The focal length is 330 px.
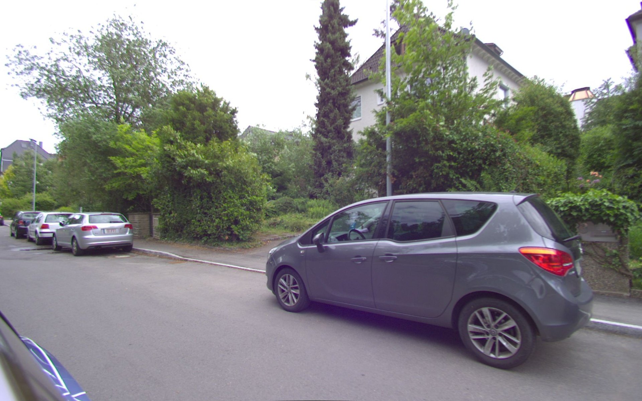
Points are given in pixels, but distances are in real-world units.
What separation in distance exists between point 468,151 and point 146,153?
1511 centimetres

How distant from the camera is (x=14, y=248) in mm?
14041

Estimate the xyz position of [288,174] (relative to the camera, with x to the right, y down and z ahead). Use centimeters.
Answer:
(-194, -169, 2306)

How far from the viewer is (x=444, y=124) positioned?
6994 mm

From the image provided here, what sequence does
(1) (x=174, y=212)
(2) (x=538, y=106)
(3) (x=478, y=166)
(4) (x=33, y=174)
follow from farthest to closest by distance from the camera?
(4) (x=33, y=174) → (1) (x=174, y=212) → (2) (x=538, y=106) → (3) (x=478, y=166)

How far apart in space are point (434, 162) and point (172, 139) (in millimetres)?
8741

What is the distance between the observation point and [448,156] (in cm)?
699

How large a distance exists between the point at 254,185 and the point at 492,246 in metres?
9.91

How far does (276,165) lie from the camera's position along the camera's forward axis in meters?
23.6

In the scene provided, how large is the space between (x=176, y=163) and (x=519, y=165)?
1012 centimetres

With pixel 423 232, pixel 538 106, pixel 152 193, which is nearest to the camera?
pixel 423 232

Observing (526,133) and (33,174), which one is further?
(33,174)

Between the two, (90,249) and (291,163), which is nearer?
(90,249)

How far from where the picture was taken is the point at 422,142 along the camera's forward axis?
6907mm

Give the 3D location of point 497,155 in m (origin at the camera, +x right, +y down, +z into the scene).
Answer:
(3.55, -0.83, 6.53)

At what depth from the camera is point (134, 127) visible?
745 inches

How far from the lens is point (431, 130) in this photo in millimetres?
6756

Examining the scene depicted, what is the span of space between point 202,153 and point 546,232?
1032 cm

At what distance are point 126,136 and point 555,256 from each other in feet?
55.9

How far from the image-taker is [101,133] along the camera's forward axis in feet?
51.5

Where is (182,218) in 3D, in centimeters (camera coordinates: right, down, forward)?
(-518, 72, 1293)

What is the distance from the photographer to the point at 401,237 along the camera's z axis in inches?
143

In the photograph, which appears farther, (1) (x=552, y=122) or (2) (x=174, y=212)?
(2) (x=174, y=212)
